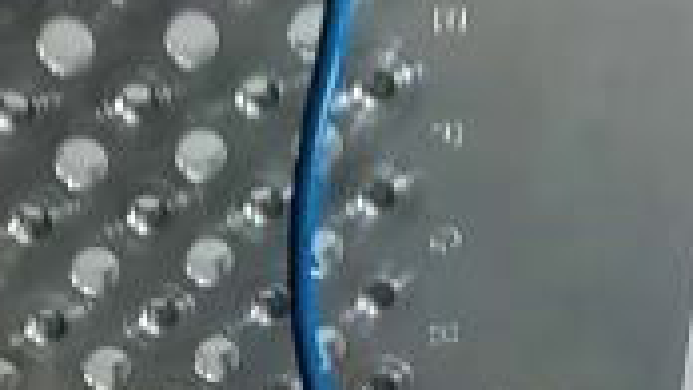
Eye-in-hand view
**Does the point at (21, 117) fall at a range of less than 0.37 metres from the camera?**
yes

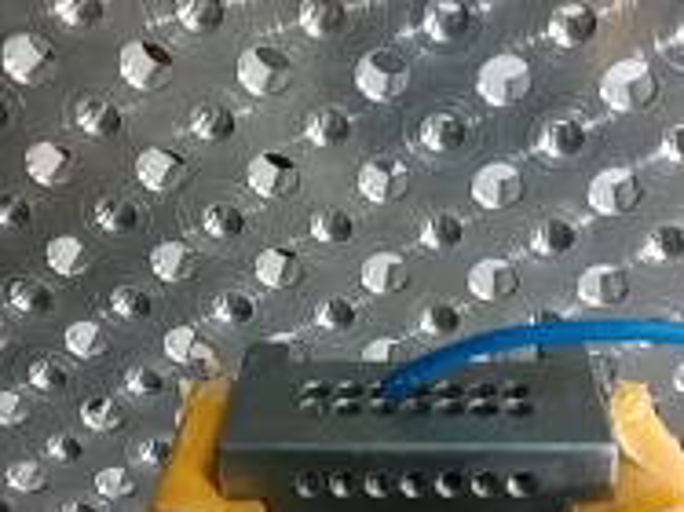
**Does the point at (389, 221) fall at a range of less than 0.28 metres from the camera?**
yes

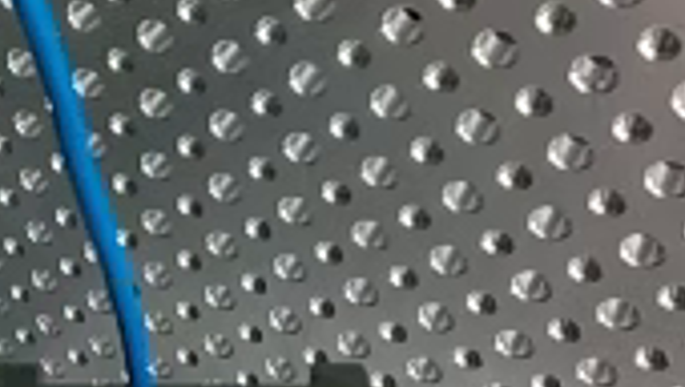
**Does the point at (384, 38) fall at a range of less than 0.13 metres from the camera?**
no

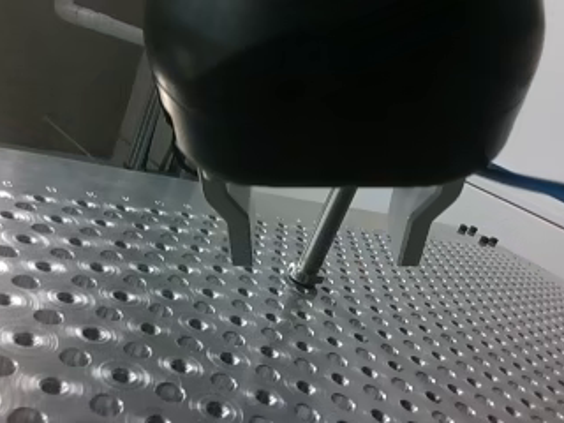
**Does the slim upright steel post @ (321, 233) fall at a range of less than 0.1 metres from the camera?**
no

